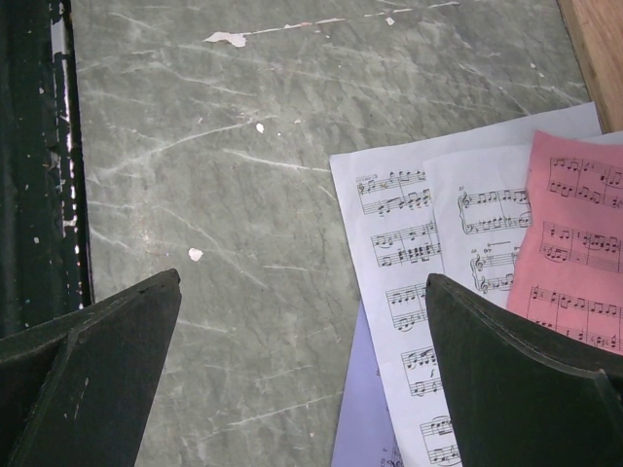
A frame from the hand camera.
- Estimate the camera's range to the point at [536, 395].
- About 7.4 centimetres.
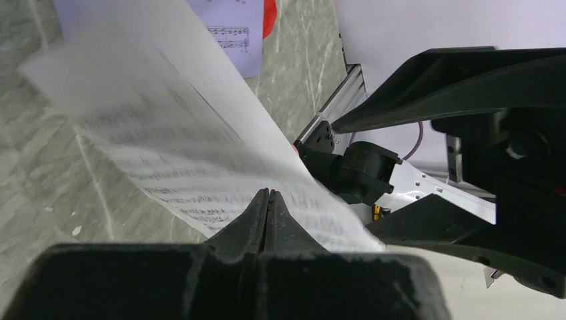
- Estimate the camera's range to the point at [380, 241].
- About 21.0 centimetres.
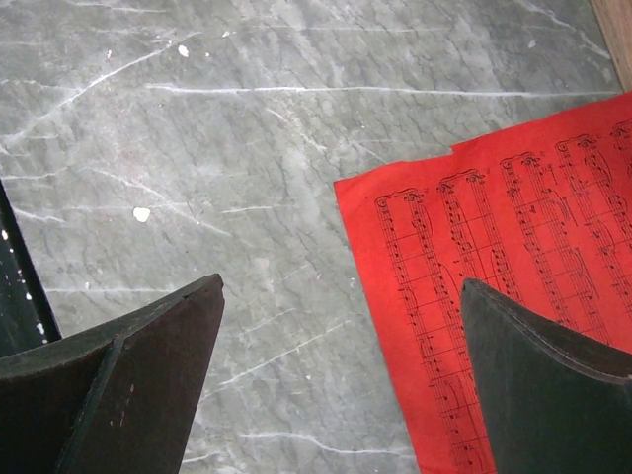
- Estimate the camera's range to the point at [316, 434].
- About 26.7 centimetres.
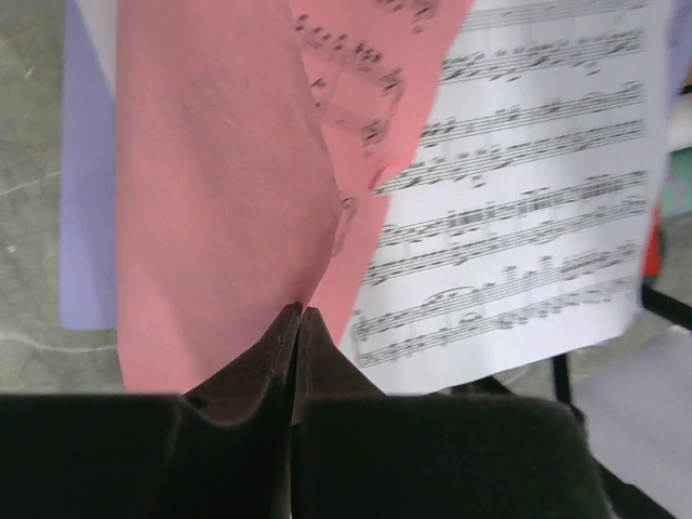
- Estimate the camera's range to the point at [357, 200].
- About 19.9 centimetres.
